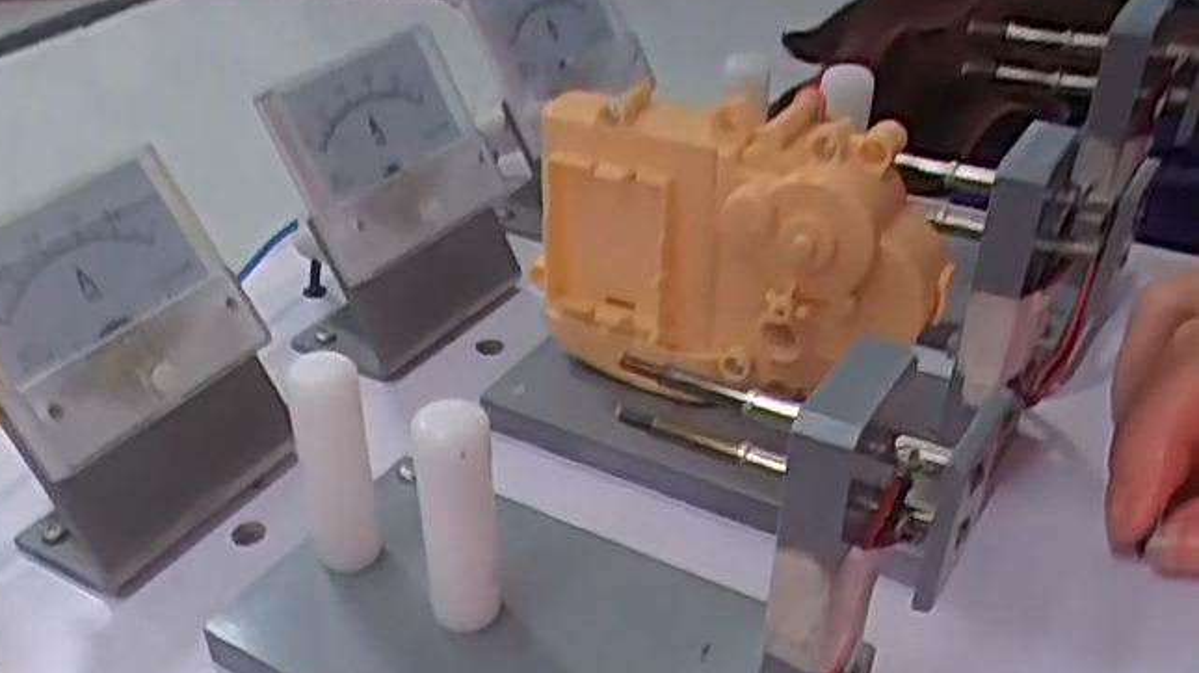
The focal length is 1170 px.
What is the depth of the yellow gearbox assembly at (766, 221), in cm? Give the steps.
Edge pixels: (530, 271), (951, 271)
Real size ≈ 10.1 cm
Apparent size = 951 - 530 = 421 px
Distance from the camera = focal length × real size / apparent size = 1170 × 10.1 / 421 = 28.1 cm
